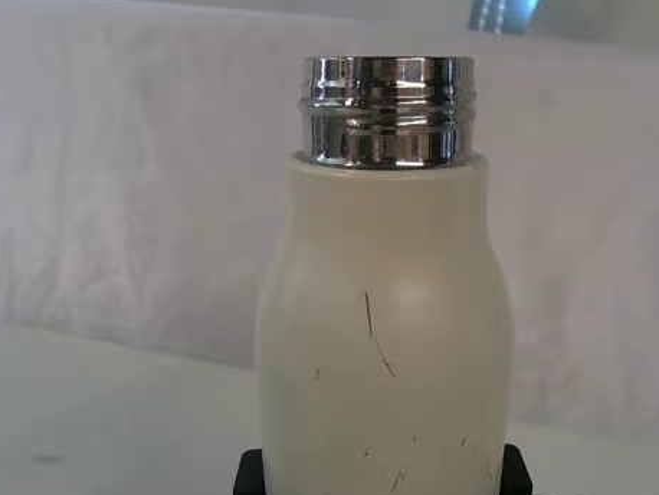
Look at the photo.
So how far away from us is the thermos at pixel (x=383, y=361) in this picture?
122 mm.
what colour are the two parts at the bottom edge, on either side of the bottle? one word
Black
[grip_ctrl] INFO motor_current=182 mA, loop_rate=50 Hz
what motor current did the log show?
The log showed a motor current of 182 mA.
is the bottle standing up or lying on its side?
standing upright
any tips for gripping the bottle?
hold it by the body, keep it level
